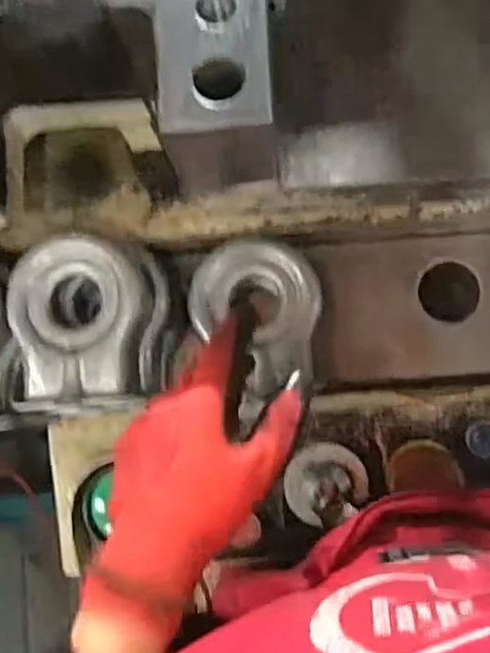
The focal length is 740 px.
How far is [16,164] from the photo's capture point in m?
0.522

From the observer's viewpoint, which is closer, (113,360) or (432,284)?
(113,360)

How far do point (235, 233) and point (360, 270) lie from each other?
0.105 metres

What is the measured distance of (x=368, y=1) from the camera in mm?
485

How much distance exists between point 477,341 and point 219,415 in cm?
27.6

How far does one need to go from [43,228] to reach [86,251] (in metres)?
0.080

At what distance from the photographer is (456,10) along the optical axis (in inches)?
18.65

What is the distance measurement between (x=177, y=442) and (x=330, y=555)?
0.137 m

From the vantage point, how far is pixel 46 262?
526 mm

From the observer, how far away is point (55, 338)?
53.3cm

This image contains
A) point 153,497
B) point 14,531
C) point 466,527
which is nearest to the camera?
point 153,497

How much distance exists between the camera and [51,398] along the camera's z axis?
1.678ft

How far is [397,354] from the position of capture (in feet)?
1.915

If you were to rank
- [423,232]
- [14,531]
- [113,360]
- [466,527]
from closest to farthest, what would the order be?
1. [466,527]
2. [113,360]
3. [423,232]
4. [14,531]

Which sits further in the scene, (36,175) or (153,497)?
(36,175)

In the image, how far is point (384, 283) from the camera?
1.917 ft

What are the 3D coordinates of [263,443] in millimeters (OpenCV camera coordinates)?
(10, 61, 380)

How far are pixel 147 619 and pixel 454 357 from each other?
0.330 meters

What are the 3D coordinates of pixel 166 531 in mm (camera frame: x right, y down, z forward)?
(-38, 101, 364)

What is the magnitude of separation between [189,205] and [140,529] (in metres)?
0.279

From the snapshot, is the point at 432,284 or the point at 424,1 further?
the point at 432,284

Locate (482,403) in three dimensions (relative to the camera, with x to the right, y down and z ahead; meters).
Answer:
(0.189, 0.062, 0.570)

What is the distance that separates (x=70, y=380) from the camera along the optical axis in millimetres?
513
